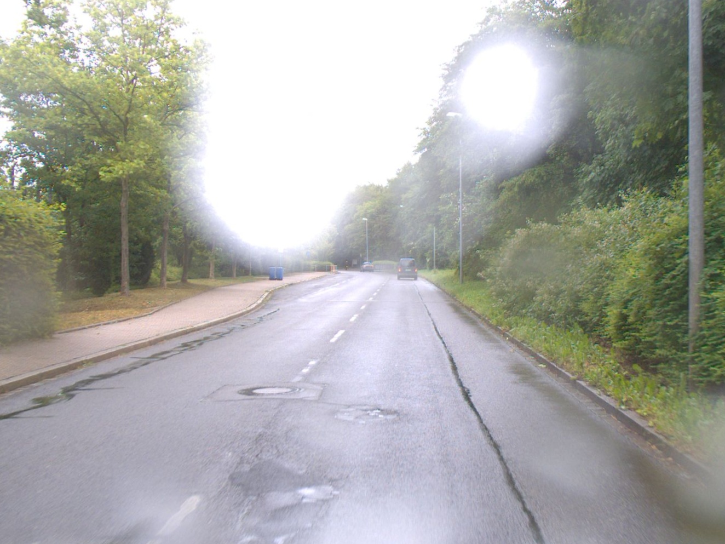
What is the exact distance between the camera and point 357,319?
23133 millimetres

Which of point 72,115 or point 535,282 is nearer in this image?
point 535,282

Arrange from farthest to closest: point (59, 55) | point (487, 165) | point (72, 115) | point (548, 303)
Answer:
point (487, 165) > point (59, 55) > point (72, 115) > point (548, 303)

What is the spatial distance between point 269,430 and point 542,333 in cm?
835

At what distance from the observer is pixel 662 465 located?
7.79 meters

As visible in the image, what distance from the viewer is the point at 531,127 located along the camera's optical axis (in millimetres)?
39972

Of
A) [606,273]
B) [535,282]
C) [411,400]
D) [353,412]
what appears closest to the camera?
[353,412]

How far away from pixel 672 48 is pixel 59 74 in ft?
68.2

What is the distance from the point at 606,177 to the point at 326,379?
21.1 m

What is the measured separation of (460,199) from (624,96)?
34157 millimetres

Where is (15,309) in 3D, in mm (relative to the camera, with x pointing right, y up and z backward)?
(-6123, -632, -16191)

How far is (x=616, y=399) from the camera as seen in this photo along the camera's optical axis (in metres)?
9.41

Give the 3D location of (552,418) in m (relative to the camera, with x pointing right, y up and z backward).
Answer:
(1.89, -1.39, -8.69)

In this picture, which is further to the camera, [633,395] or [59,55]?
[59,55]

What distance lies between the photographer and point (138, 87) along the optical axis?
29357 millimetres

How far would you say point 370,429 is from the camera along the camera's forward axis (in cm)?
824

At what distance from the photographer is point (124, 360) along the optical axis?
1465cm

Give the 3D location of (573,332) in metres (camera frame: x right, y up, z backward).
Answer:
(3.43, -0.95, -14.20)

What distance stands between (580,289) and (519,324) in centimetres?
426

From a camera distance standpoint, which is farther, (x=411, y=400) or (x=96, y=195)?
(x=96, y=195)

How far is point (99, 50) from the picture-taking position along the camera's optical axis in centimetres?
2961

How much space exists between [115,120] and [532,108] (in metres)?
17.0

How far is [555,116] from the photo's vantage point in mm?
34542
